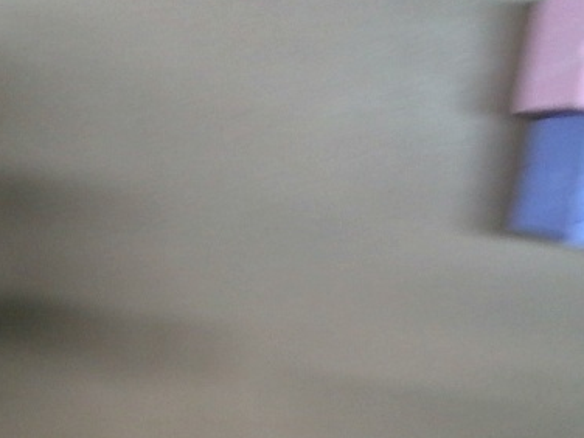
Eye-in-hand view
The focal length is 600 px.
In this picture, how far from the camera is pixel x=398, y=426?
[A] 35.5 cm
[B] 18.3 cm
A
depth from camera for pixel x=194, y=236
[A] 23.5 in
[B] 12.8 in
B
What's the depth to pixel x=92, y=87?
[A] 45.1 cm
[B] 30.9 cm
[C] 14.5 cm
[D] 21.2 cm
B
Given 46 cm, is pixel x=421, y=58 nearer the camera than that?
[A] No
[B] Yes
B
